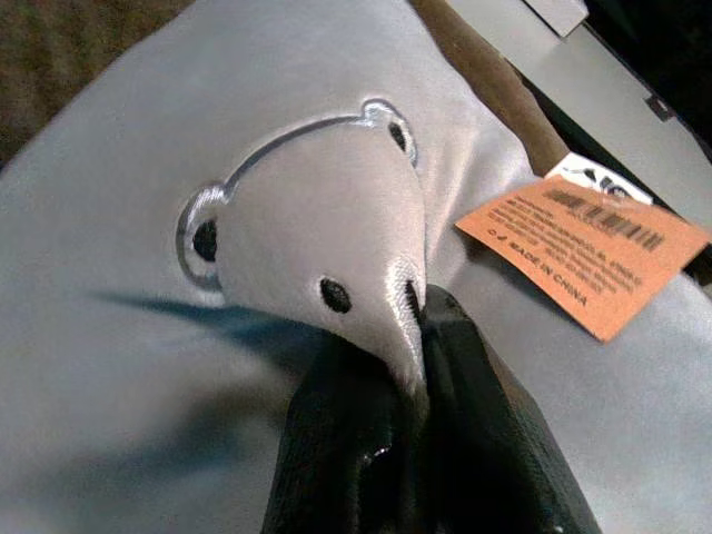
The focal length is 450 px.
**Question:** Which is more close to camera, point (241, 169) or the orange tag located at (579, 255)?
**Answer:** Point (241, 169)

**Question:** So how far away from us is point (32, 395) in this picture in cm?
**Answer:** Around 8.7 centimeters

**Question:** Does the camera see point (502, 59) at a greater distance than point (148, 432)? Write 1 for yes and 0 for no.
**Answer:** 1

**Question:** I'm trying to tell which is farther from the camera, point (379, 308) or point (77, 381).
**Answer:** Point (77, 381)

